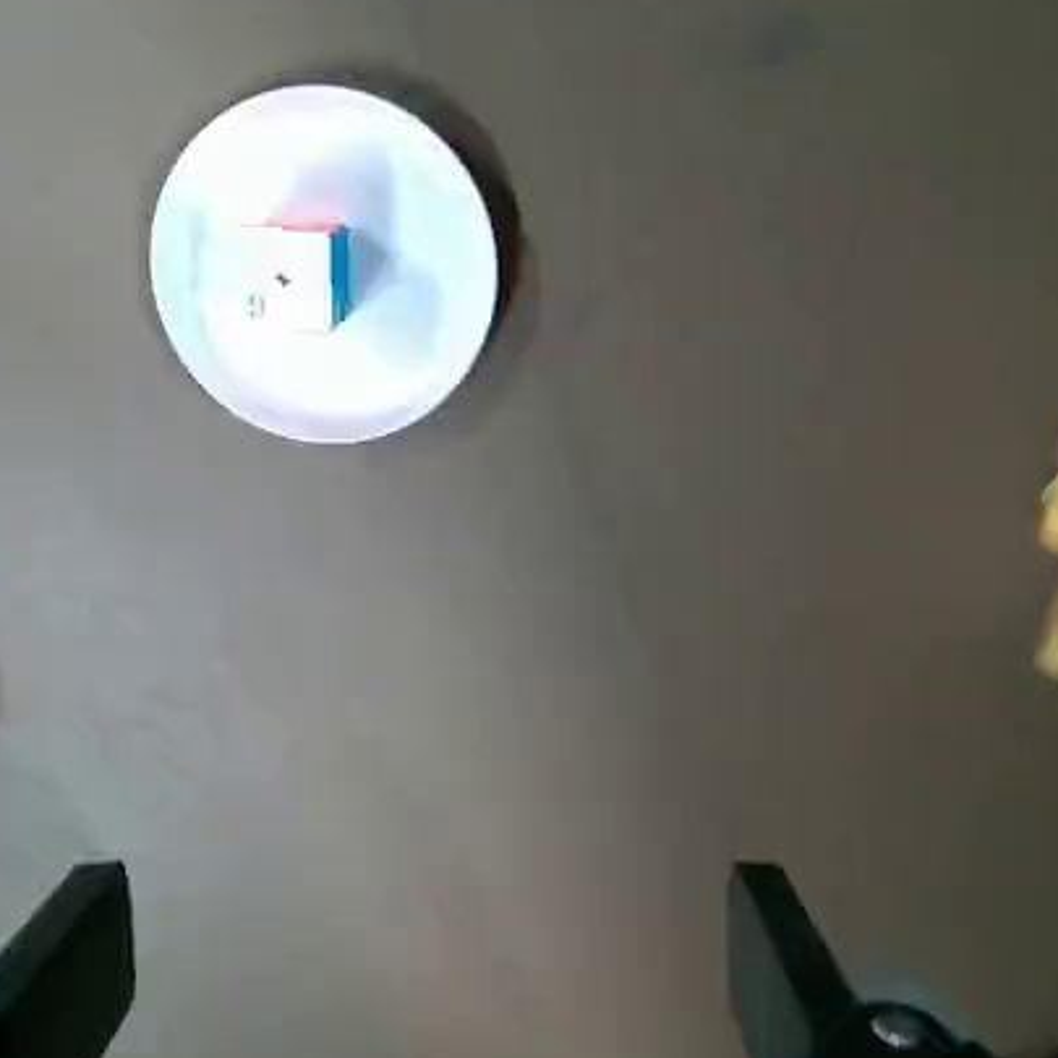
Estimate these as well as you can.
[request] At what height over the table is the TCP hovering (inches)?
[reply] 16.6
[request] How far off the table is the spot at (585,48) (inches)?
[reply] 0.0
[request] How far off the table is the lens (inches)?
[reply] 21.7
